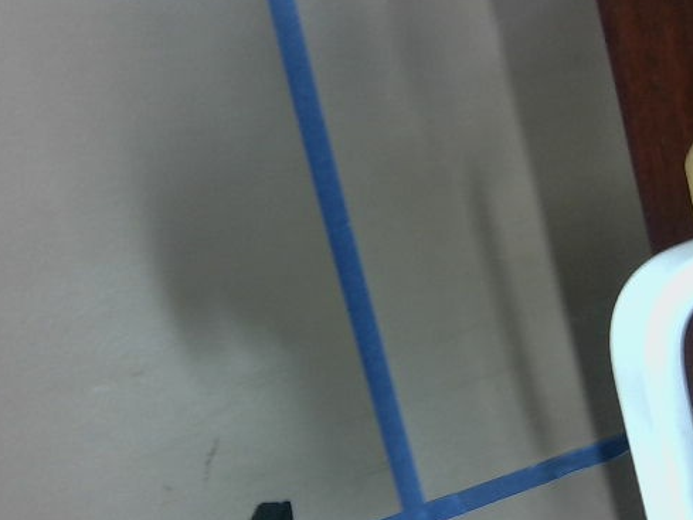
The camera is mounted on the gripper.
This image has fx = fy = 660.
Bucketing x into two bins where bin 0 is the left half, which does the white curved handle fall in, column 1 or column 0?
column 1
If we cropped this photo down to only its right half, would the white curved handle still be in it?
yes
